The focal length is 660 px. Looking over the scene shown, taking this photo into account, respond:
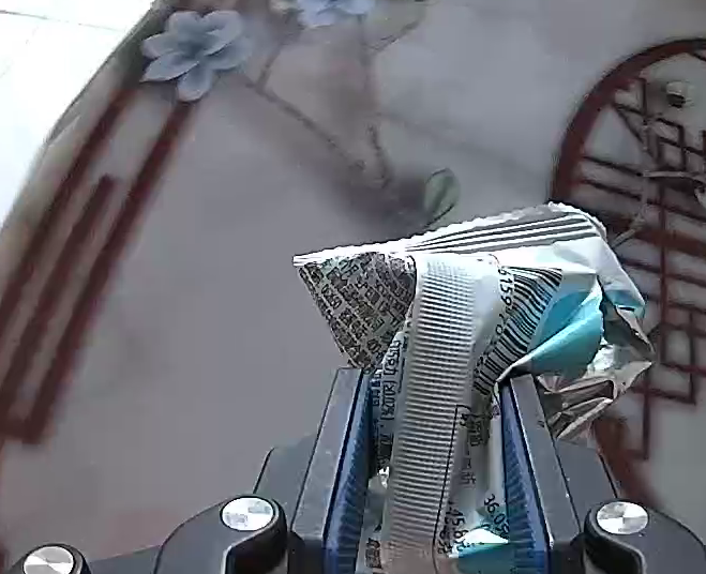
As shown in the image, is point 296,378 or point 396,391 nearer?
point 396,391

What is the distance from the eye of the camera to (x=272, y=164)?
0.296 m

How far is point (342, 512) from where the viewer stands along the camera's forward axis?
0.086 m

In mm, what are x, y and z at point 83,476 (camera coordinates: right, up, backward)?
(-101, -71, -225)

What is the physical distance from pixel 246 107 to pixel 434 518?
0.801 ft

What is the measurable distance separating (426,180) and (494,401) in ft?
0.665

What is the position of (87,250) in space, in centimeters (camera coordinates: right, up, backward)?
(-11.4, 1.4, -26.6)

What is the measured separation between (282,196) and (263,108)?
0.172 feet

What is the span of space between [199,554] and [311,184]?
23.1cm

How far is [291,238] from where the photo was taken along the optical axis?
28.0cm

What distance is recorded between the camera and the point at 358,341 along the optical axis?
12.7cm

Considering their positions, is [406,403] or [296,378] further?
[296,378]

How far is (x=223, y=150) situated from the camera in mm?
296

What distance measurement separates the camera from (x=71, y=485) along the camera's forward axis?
0.731 feet

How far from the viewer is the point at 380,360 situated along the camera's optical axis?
11.9 centimetres

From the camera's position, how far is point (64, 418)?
0.767 ft

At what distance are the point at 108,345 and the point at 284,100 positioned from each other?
0.146 m

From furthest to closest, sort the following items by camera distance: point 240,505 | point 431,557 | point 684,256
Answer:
point 684,256 → point 431,557 → point 240,505

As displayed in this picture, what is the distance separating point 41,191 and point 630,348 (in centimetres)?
25.4

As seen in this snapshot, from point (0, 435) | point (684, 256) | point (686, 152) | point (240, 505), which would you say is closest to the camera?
point (240, 505)

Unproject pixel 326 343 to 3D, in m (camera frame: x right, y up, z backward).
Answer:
(-0.011, -0.022, -0.261)

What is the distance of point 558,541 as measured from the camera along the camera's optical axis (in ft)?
0.246
